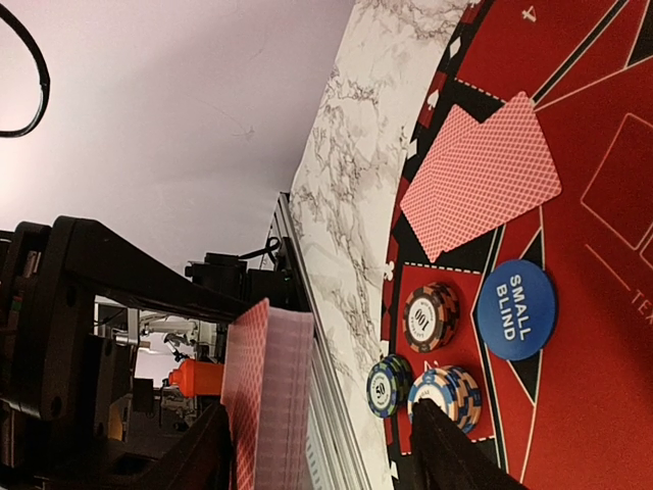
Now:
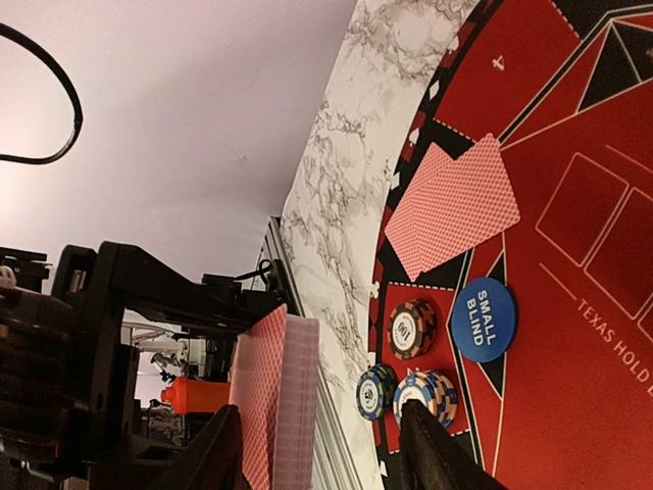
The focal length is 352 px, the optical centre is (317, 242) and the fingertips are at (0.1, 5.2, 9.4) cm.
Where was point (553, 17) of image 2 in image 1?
out of view
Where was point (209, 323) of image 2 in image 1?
[189, 312]
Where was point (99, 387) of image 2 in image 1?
[54, 389]
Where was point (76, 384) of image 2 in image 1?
[24, 387]
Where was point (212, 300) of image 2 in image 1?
[191, 286]
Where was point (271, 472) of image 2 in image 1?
out of view
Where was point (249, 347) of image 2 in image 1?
[236, 340]
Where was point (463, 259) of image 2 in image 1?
[492, 238]
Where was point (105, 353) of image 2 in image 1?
[61, 350]
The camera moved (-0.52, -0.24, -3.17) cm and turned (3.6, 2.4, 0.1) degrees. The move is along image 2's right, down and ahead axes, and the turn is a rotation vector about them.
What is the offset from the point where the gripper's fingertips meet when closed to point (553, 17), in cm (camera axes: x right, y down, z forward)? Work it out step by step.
In image 1: out of view, so can't triangulate
Depth by eye ≈ 14.6 cm
Right of the camera ≈ 13.9 cm
Down from the camera ≈ -13.3 cm
Offset = (right, down, depth) − fingertips = (13.9, -13.3, 14.6) − (0.1, 5.2, 9.4) = (13.8, -18.5, 5.2) cm
Is that point where the fingertips would close? no
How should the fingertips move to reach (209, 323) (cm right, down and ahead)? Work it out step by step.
In image 1: (189, 312)
Lens distortion: small
With the camera's turn undone = (189, 312) rotated by (-3.6, -2.4, -0.1) degrees = (170, 337)
Shift in x = 170 − 209 = -39 px
Pixels from centre = 170 − 317 = -147 px
Depth = (focal length × move right − pixels from centre × move ahead) ÷ shift = (352 × (-0.52) − (-147) × (-3.17)) ÷ (-39) = (-183.04 − 465.99) ÷ (-39) = -649.03 ÷ (-39) = 16.6 cm
Right of the camera ≈ -5.4 cm
Down from the camera ≈ 4.0 cm
Offset = (right, down, depth) − fingertips = (-5.4, 4.0, 16.6) − (0.1, 5.2, 9.4) = (-5.5, -1.2, 7.2) cm
Is that point where the fingertips would close? no
